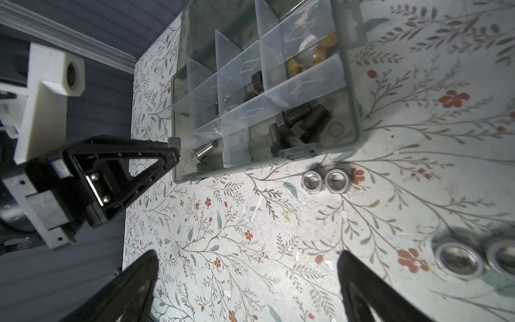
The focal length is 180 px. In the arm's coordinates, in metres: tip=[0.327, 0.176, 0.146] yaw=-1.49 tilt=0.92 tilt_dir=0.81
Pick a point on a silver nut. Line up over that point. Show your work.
Silver nut: at (312, 180)
Where the gripper would land: (328, 222)
Offset right in the image ≈ -0.014 m
Offset up in the image ≈ 0.042 m
Image right, in the arm's axes = (cos(yaw), sin(yaw)) = (cos(-1.49), sin(-1.49)) = (0.081, -0.997)
Image up, in the arm's axes = (-sin(yaw), cos(yaw)) = (0.997, 0.081)
Move = offset right × image right + offset up × image up = -0.014 × (0.081, -0.997) + 0.042 × (0.997, 0.081) = (0.041, 0.017) m
Target = tip + move = (0.327, 0.176) + (0.041, 0.017) = (0.368, 0.193) m
Distance to move = √(0.041² + 0.017²) = 0.044 m
Already lined up (within 0.02 m)? 0.044 ≥ 0.02, so no
